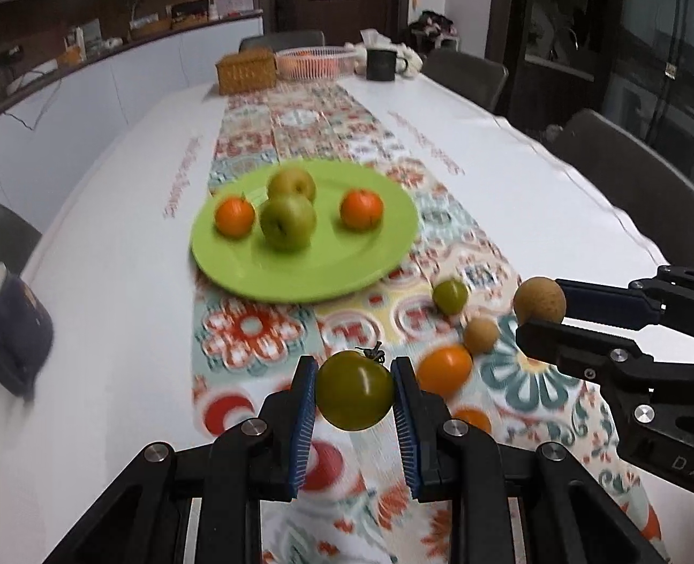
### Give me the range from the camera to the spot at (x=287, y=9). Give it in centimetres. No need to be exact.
164 cm.

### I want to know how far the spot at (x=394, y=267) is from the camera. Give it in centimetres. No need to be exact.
26 cm.

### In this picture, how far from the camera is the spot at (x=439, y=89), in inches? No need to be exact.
30 in.

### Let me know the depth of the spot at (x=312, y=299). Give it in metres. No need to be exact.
0.24 m.

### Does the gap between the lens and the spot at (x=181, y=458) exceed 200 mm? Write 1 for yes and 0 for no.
0

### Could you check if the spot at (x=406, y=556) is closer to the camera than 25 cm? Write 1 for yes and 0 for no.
1

